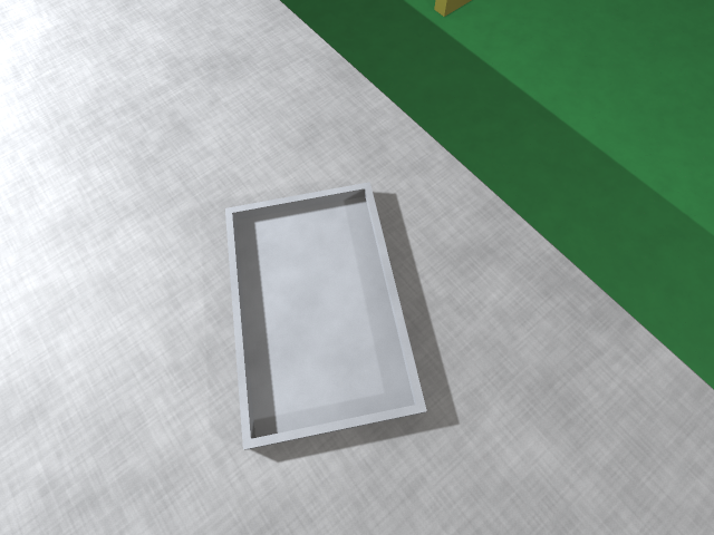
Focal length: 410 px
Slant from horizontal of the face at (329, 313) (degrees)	0
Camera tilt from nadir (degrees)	23
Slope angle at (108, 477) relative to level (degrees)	0
